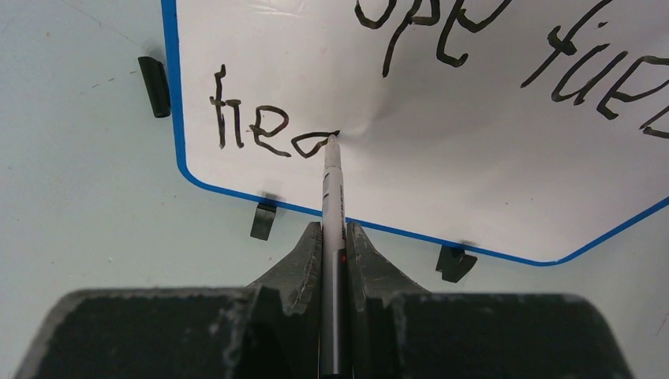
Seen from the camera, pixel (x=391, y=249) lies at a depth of 276 millimetres.
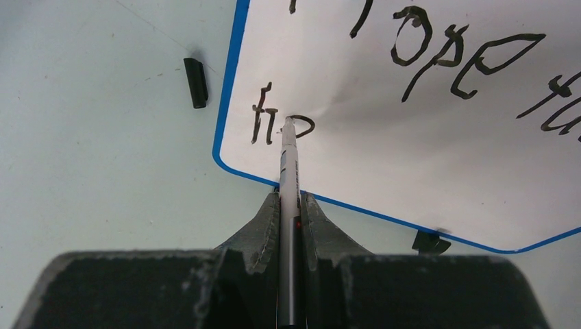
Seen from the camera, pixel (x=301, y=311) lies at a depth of 86 millimetres.
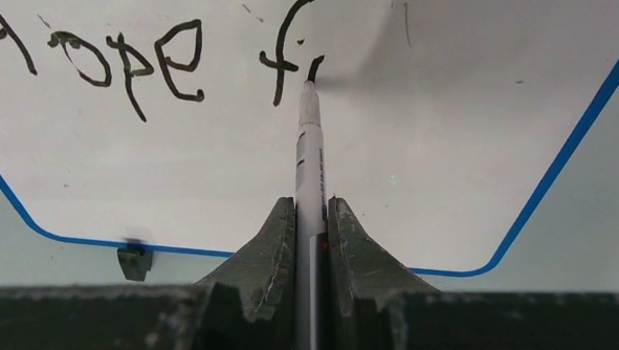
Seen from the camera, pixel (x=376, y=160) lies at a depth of 219 millimetres.
